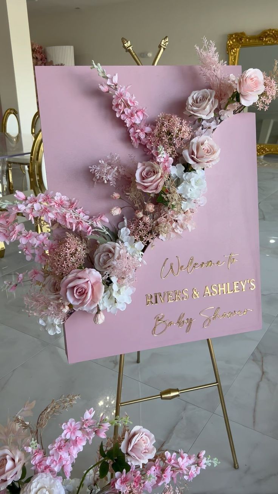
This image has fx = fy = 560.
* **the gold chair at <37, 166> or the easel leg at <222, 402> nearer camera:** The easel leg
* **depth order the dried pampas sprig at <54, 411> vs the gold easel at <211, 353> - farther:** The gold easel
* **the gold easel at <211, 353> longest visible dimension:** 5.2 ft
